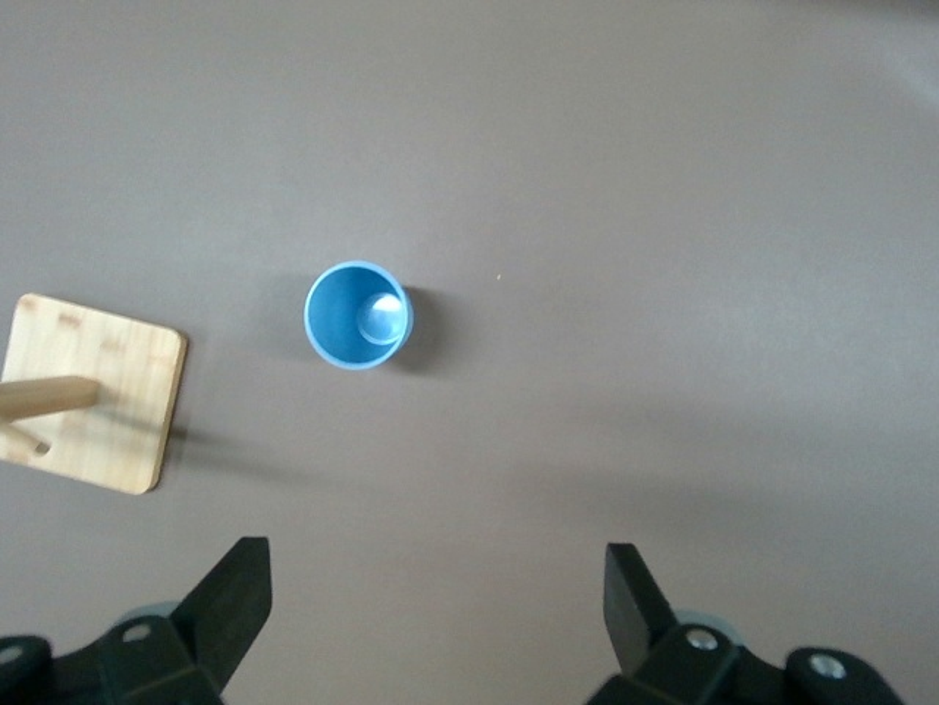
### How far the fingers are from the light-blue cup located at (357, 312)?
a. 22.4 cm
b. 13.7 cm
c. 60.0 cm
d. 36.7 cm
d

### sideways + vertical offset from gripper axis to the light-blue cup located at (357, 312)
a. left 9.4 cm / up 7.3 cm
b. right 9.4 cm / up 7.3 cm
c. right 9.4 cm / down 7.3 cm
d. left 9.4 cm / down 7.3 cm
a

